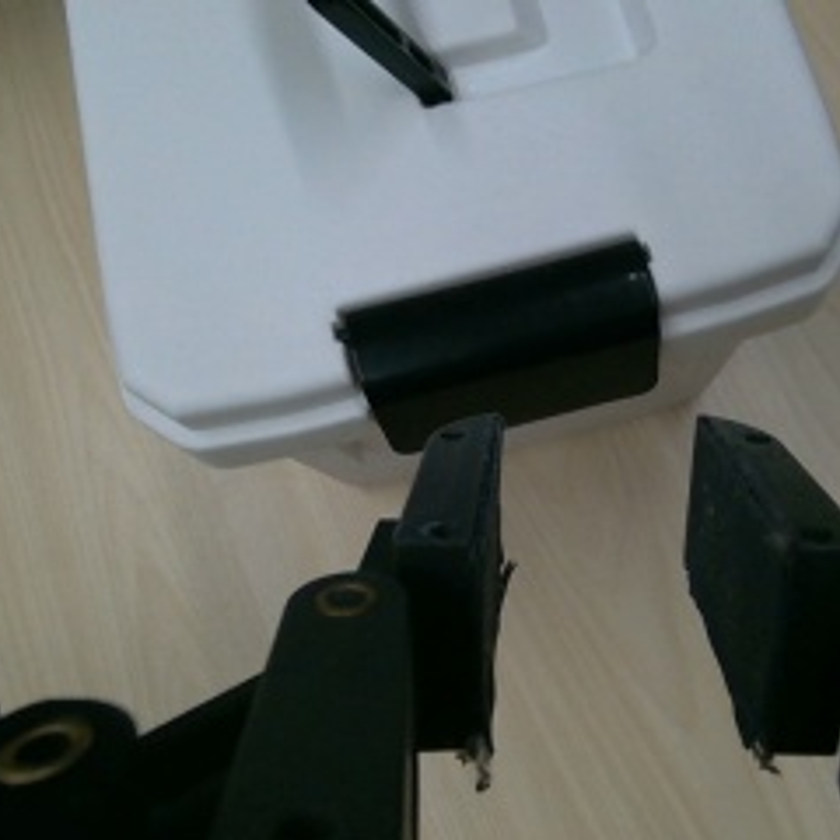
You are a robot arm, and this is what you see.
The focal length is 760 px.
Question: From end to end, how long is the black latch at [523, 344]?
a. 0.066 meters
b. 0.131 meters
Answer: a. 0.066 meters

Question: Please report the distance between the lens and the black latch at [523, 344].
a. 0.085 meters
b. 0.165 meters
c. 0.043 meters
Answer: b. 0.165 meters

